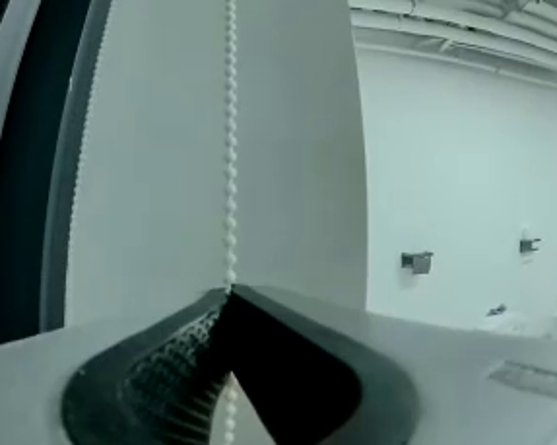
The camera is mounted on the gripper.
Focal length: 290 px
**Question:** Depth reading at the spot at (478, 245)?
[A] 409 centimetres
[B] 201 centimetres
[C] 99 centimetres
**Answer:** [B] 201 centimetres

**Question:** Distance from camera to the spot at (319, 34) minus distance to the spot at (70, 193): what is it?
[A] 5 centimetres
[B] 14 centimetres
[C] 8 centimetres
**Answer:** [A] 5 centimetres

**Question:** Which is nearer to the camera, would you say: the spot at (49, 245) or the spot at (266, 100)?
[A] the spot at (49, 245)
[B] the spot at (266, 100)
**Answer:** [A] the spot at (49, 245)

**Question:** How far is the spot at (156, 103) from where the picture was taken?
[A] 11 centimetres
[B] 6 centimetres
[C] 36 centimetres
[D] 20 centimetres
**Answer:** [D] 20 centimetres

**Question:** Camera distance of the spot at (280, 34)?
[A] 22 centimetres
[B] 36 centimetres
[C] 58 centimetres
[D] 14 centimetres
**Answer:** [A] 22 centimetres

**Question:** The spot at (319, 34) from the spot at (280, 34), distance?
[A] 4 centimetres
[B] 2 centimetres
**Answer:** [A] 4 centimetres

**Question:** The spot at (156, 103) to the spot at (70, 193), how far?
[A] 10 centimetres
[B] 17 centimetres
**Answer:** [A] 10 centimetres

